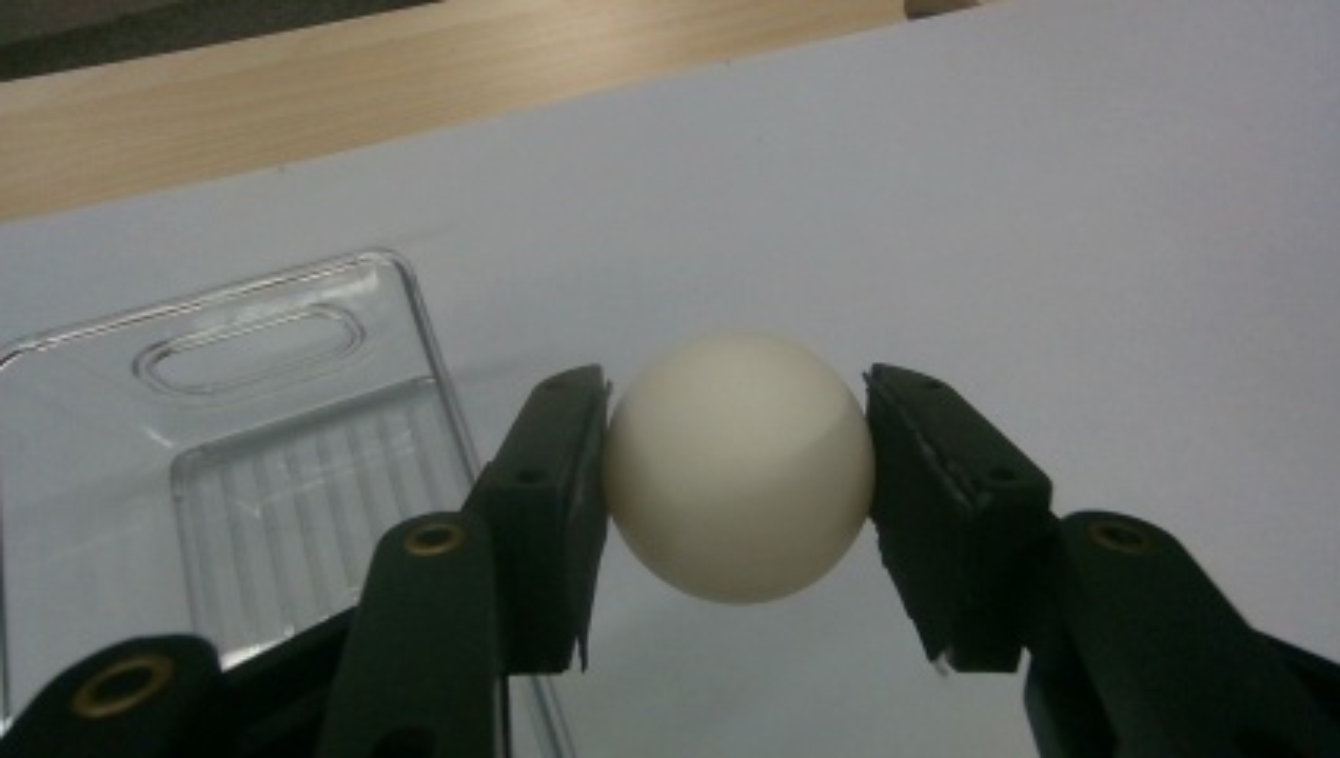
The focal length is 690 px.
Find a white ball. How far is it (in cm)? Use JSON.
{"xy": [737, 443], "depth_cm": 8.6}
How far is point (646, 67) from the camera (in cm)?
33.6
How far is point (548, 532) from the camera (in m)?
0.07
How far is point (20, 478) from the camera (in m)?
0.22
